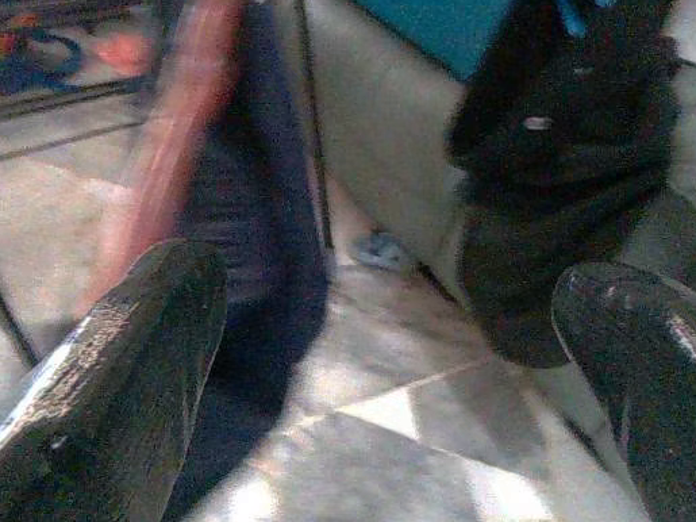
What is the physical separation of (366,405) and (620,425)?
2.785 ft

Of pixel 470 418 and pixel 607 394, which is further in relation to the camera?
pixel 470 418

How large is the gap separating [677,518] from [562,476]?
917mm

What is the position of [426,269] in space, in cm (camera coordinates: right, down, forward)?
(15.7, 1.7, 110.2)

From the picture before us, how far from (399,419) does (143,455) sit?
867 millimetres

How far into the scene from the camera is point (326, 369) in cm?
93.3

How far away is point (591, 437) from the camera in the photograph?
0.923 metres

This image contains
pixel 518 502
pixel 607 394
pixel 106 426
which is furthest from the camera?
pixel 518 502

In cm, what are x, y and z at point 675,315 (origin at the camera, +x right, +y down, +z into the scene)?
(4.2, 0.7, 7.0)

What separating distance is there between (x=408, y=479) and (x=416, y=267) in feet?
1.357

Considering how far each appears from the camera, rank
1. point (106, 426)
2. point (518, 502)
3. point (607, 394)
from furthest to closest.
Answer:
point (518, 502), point (607, 394), point (106, 426)

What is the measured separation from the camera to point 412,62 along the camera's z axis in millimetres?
938

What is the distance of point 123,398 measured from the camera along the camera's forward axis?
6.3cm

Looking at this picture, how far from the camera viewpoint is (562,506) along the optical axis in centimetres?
84.8

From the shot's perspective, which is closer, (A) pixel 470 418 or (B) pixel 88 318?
(B) pixel 88 318

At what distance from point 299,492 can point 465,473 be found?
25.6 centimetres

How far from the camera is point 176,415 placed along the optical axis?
77 mm

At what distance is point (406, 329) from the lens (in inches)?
39.42

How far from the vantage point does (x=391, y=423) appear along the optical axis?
0.890 meters

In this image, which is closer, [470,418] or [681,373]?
[681,373]

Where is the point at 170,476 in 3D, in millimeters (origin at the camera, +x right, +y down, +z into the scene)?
(-24, 29, 76)

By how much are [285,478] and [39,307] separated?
0.498 meters

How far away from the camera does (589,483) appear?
875 mm
